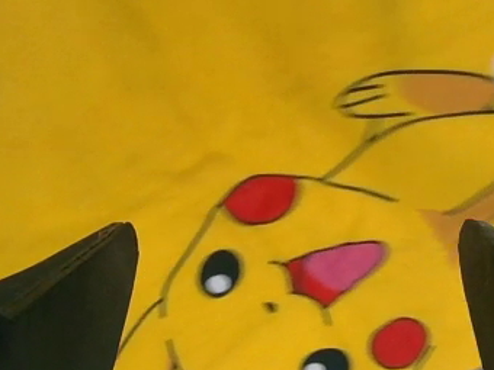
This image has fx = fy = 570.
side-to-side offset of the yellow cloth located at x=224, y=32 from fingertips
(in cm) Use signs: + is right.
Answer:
-3.0
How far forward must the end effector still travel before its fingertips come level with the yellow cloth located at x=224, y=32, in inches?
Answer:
4.3
